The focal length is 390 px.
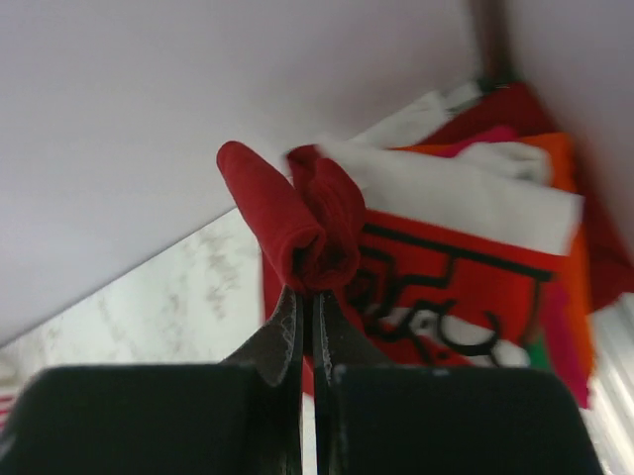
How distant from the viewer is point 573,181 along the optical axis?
337 mm

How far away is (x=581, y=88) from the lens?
0.261m

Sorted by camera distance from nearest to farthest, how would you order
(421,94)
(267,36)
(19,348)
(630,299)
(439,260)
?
1. (439,260)
2. (267,36)
3. (630,299)
4. (421,94)
5. (19,348)

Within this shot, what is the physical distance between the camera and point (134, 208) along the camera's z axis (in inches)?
18.78

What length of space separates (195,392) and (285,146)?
17.00 inches

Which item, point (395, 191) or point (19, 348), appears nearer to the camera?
point (395, 191)

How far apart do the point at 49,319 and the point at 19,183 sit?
490mm

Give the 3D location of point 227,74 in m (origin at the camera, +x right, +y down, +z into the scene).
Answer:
(-0.073, -0.136, 0.319)

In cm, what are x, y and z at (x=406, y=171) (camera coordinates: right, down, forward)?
(6.6, -4.8, 28.1)

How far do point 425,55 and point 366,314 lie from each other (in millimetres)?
250

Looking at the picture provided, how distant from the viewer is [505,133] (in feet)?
1.122

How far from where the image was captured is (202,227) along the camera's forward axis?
0.573 metres

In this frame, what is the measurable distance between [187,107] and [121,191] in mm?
154

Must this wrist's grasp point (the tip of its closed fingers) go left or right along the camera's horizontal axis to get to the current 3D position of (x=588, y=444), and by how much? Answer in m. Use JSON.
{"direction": "right", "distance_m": 0.023}

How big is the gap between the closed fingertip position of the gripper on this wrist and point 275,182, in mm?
47

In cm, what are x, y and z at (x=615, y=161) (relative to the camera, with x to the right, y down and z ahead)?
(21.0, -5.4, 26.8)

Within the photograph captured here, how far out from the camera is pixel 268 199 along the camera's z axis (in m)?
0.152

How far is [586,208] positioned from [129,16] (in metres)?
0.385

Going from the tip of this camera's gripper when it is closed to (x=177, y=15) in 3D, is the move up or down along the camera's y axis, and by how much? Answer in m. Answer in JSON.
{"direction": "up", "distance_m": 0.171}

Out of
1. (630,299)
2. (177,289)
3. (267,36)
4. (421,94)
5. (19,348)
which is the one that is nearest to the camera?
(267,36)

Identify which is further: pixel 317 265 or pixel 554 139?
pixel 554 139

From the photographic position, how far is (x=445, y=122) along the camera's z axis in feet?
1.365

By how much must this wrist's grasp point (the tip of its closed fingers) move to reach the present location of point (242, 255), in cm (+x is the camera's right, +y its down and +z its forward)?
(-9.7, 0.3, 37.9)

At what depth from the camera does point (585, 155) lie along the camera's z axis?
312mm

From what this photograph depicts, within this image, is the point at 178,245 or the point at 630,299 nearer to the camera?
the point at 630,299

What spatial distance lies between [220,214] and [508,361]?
0.422 metres

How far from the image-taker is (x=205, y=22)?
0.879ft
